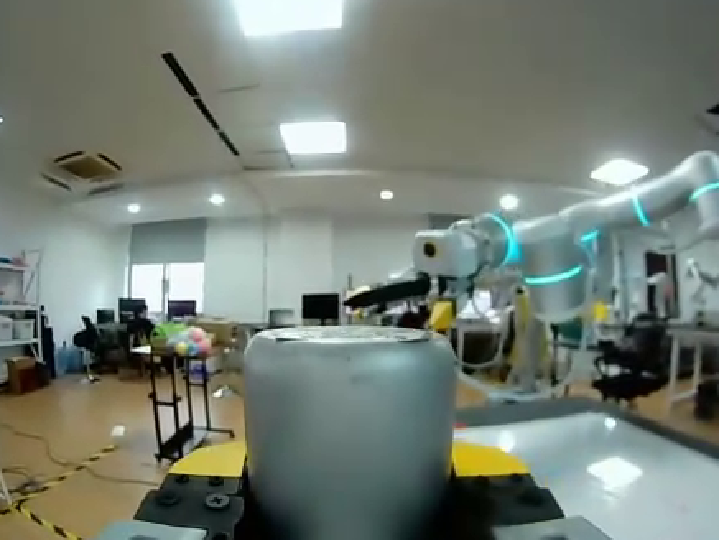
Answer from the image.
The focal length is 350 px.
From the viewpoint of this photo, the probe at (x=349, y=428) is six centimetres away.
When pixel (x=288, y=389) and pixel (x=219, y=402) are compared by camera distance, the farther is pixel (x=219, y=402).
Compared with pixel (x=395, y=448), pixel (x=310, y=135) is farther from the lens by three hundred nine centimetres.
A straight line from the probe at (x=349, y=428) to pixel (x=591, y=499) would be forty-one centimetres long.
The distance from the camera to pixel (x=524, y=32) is one hundred sixty-seven centimetres.
